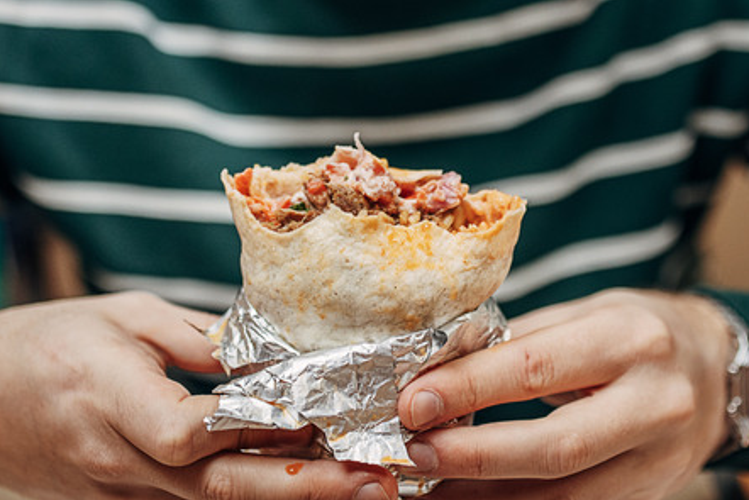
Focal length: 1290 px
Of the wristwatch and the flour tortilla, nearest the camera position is the flour tortilla.
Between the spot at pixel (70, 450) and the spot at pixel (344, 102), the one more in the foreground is the spot at pixel (70, 450).
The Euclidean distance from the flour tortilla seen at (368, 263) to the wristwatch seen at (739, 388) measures 163 mm.
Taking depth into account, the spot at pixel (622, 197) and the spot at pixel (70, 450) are 320 mm apart.
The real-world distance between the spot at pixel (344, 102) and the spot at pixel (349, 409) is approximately 241 mm.
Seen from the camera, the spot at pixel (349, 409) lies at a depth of 375 mm.
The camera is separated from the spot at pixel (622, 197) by 618 mm.
